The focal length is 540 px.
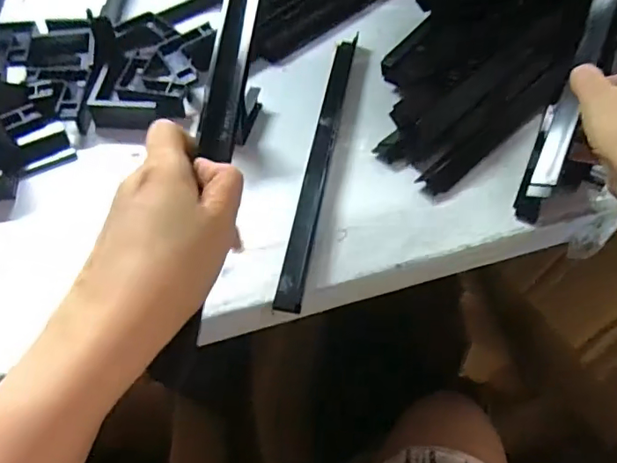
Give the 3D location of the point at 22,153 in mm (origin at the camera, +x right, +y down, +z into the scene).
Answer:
(-218, -60, 413)

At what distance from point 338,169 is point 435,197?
78 millimetres

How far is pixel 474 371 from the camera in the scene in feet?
2.266

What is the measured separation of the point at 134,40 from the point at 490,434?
556 millimetres

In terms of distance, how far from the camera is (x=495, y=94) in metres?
0.452

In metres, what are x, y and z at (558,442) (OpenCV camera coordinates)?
(0.304, 0.256, 0.657)

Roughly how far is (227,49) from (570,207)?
0.273 metres

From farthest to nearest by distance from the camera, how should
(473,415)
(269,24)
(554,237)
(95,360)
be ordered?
(473,415) > (269,24) > (554,237) > (95,360)

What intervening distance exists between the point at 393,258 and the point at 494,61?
0.712 feet

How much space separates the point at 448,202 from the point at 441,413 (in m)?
0.354

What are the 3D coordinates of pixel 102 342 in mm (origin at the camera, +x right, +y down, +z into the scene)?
(-91, 49, 239)

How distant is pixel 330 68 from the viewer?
1.634ft

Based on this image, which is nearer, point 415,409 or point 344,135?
point 344,135

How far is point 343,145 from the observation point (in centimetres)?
44.0

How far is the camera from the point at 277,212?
1.302 feet

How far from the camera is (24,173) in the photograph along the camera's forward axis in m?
0.411

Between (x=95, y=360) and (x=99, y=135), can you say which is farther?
(x=99, y=135)

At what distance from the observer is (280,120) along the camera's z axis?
0.458 meters

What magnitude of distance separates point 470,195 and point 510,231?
0.134ft

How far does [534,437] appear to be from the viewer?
68.3 cm

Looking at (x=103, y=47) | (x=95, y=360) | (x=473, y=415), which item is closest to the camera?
(x=95, y=360)

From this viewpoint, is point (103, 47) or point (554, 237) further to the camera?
point (103, 47)

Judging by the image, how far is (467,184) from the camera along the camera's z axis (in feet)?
1.364
